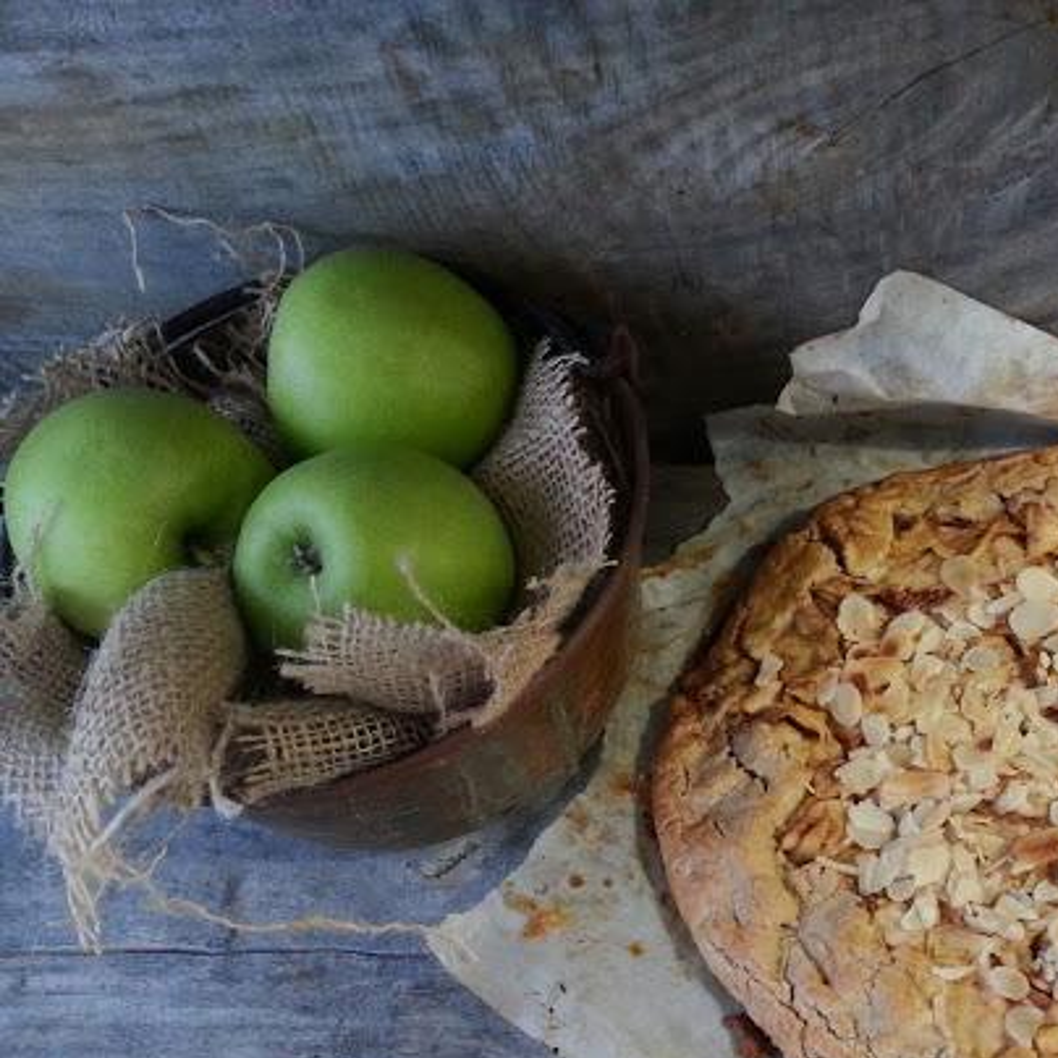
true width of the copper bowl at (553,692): 6.2in.
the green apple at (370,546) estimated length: 2.9in.
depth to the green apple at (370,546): 24.4in.
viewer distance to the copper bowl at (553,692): 25.6in.
